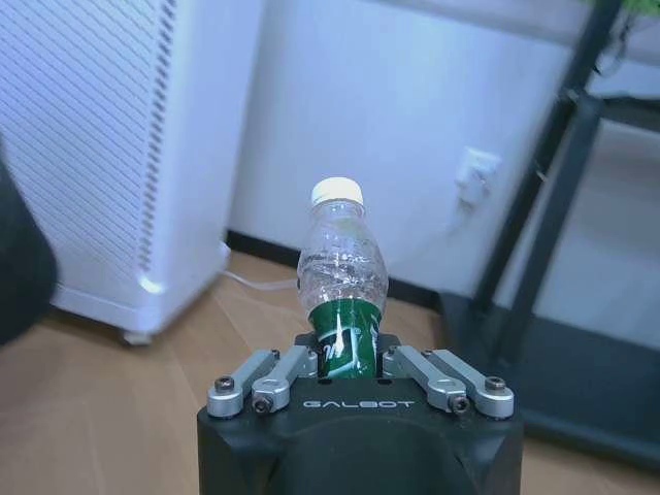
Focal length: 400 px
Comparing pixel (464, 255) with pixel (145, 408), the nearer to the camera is pixel (145, 408).
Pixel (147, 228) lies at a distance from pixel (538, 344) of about 756 mm.
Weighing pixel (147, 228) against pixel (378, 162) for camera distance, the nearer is pixel (147, 228).
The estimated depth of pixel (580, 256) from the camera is 904 mm.
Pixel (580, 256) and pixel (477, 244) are 223 mm apart.
